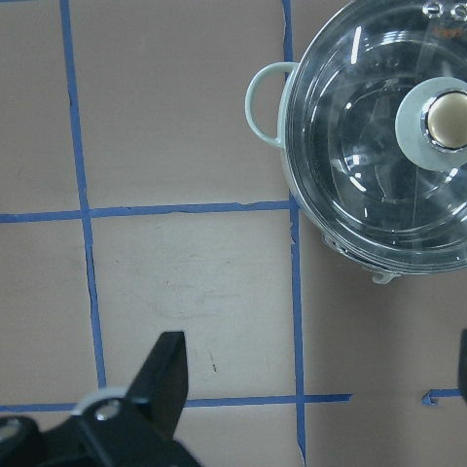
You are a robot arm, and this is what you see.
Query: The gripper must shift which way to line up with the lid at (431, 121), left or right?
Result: right
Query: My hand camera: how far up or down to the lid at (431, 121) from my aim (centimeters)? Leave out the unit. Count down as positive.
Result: -8.1
